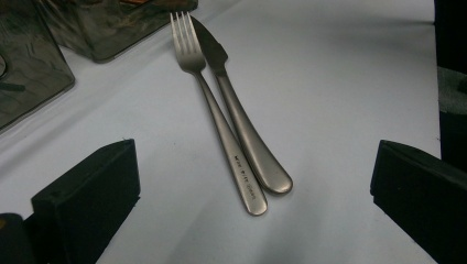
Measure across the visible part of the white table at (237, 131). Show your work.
Physical size ~ 31.1 cm
Edges: (8, 131), (438, 131)
Apparent size = 438 - 8 = 430 px
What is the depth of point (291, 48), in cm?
24.6
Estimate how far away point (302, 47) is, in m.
0.249
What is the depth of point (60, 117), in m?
0.168
